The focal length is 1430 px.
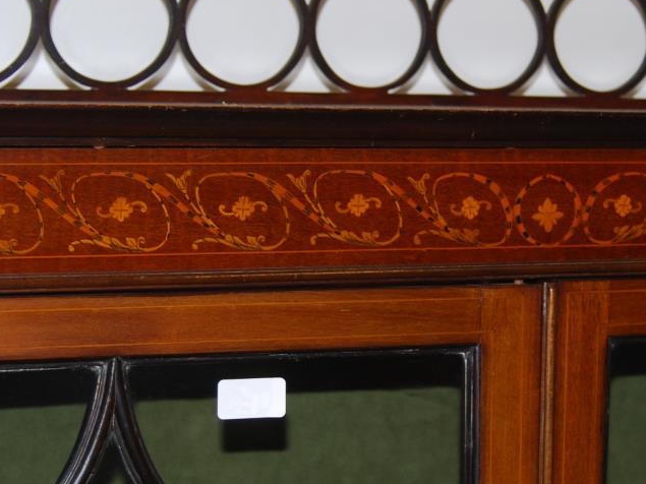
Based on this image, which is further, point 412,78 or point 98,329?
point 412,78

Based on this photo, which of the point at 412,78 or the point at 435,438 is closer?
the point at 435,438

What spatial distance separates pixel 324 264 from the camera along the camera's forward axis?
2.37 feet

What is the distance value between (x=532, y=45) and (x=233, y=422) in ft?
1.49

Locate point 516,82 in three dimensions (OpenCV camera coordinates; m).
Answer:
(0.14, -0.12, 1.05)

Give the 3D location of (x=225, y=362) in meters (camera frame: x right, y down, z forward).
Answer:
(-0.05, 0.06, 0.73)

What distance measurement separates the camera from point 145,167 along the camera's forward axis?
0.69 m

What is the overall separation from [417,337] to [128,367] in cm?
15

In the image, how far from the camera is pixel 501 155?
0.74 m

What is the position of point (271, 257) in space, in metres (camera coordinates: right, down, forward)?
(-0.03, 0.01, 0.71)

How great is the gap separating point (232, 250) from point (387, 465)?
7.3 inches

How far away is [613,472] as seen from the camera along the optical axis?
2.72ft

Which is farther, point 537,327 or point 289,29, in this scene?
point 289,29

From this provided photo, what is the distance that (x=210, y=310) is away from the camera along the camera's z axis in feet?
2.34

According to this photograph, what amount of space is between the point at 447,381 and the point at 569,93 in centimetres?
38

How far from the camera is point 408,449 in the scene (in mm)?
792

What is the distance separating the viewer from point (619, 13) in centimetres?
109

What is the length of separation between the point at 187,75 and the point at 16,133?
0.33 metres

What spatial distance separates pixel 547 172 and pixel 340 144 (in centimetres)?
11

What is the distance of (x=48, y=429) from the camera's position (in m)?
0.72

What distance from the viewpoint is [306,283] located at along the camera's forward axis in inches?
28.5
